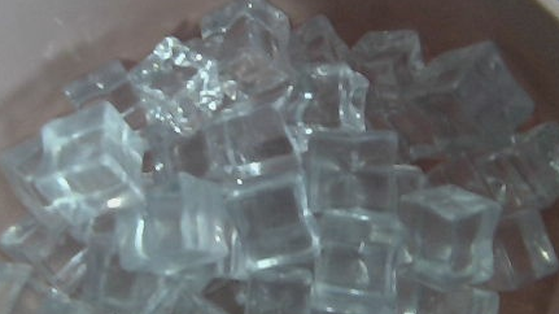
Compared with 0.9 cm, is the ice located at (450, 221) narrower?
nope
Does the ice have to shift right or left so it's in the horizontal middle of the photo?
left
